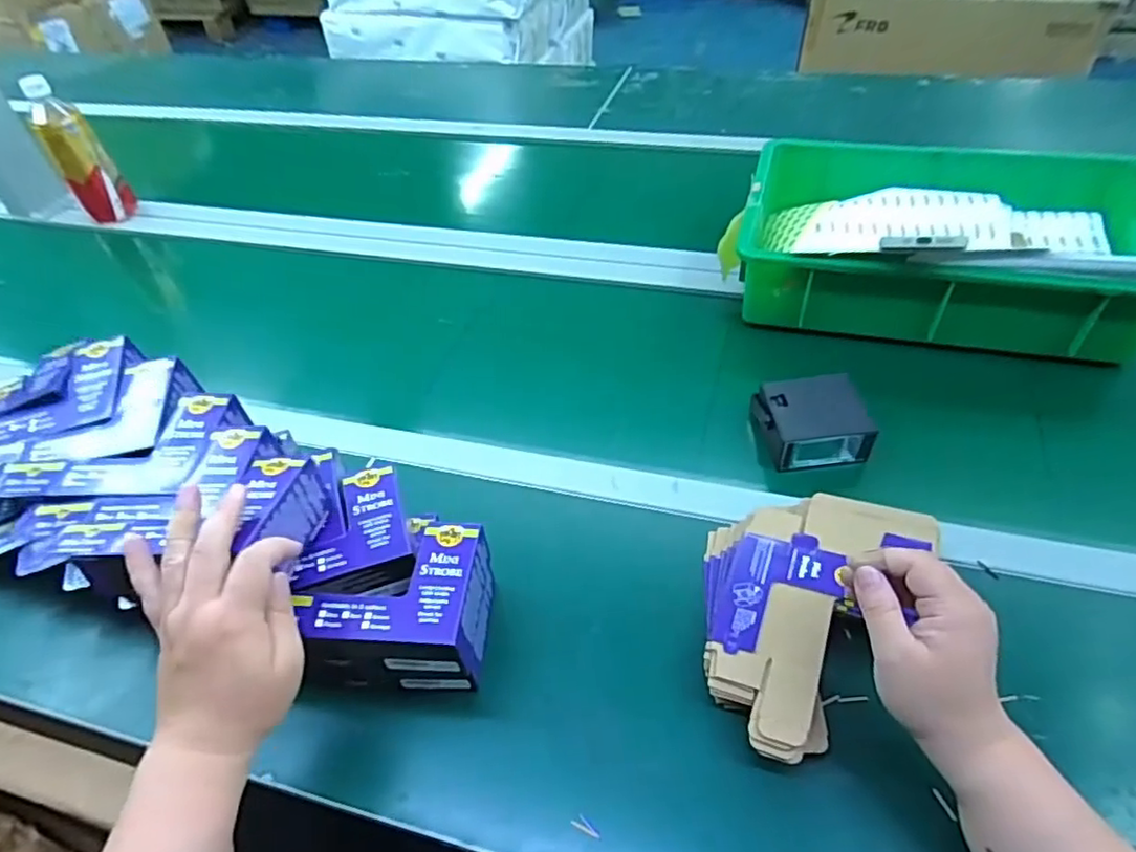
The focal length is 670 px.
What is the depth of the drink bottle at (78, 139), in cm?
93.2
